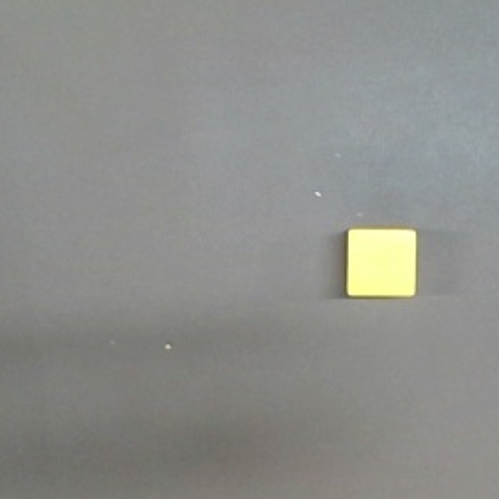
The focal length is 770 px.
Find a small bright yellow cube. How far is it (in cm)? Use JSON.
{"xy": [383, 252], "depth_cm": 56.1}
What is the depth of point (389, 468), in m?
0.64
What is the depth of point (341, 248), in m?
0.61
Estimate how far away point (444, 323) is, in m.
0.62
